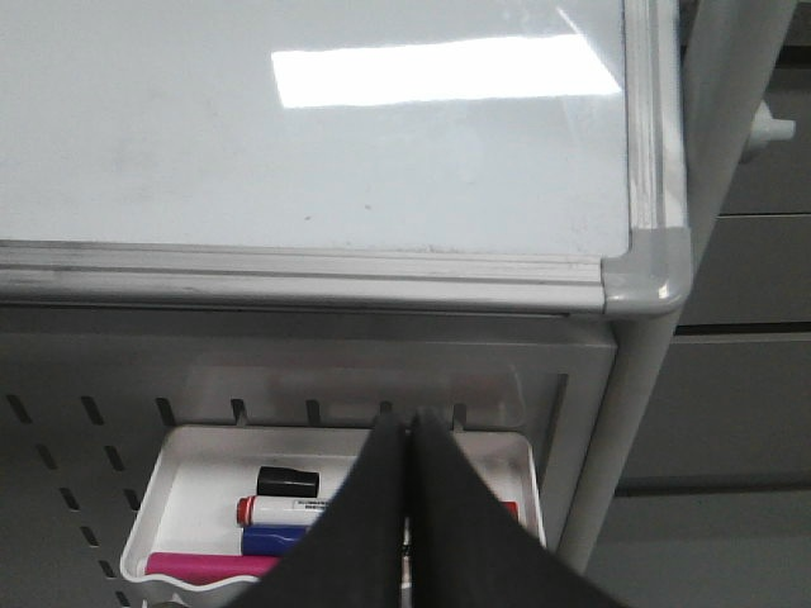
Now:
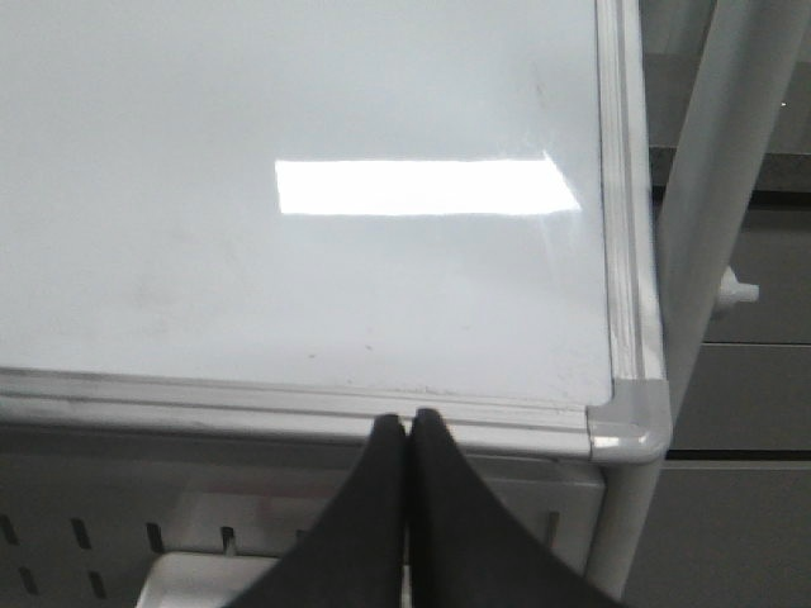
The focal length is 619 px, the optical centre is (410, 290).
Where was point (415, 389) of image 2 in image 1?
[418, 248]
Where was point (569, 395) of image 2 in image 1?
[583, 248]
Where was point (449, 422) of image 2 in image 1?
[455, 281]
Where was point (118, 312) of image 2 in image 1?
[95, 175]
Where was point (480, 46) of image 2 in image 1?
out of view
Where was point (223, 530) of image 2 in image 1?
[233, 402]
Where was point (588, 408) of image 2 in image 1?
[603, 260]
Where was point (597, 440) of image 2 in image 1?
[612, 292]
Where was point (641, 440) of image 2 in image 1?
[659, 291]
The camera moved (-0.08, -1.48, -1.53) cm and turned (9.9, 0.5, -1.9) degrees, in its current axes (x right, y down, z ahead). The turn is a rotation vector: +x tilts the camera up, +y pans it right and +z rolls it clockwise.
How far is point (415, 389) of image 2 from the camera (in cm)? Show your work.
Same point in image 1: (418, 248)
Lens distortion: small
Without the rotation = (418, 248) rotated by (-9.9, -0.5, 1.9) degrees = (412, 355)
Shift in y = 355 - 389 = -34 px
Pixels from centre = 355 - 290 = 65 px
Depth = (focal length * move down - pixels from centre * move ahead) / shift = (619 * (-1.48) - 65 * (-1.53)) / (-34) = (-916.12 - (-99.45)) / (-34) = -816.67 / (-34) = 24.0 cm
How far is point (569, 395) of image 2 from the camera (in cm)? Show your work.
Same point in image 1: (583, 248)
Lens distortion: small
Without the rotation = (583, 248) rotated by (-9.9, -0.5, 1.9) degrees = (577, 361)
Shift in y = 361 - 395 = -34 px
Pixels from centre = 361 - 290 = 71 px
Depth = (focal length * move down - pixels from centre * move ahead) / shift = (619 * (-1.48) - 71 * (-1.53)) / (-34) = (-916.12 - (-108.63)) / (-34) = -807.49 / (-34) = 23.7 cm
